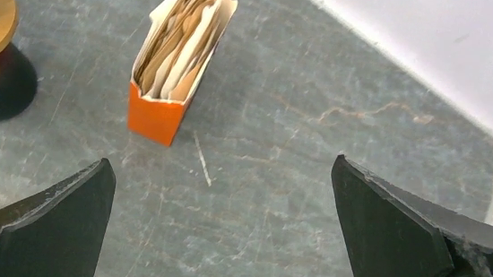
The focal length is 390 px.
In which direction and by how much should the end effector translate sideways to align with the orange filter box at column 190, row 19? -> 1.3 in left
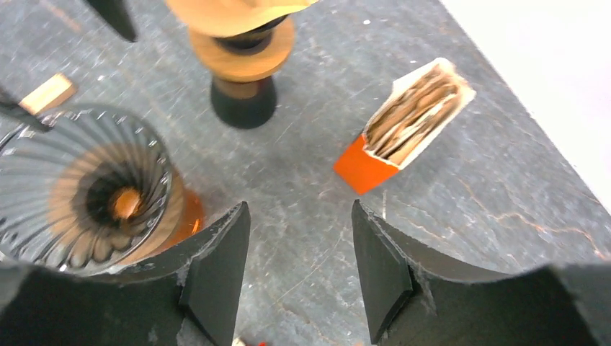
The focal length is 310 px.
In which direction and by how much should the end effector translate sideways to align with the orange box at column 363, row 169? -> 2.7 in right
